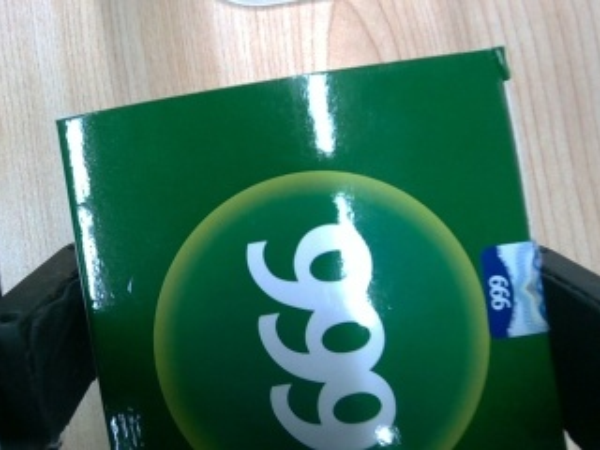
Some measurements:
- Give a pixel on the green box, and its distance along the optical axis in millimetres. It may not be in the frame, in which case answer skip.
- column 306, row 282, 67 millimetres
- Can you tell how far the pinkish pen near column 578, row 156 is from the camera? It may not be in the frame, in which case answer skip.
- skip
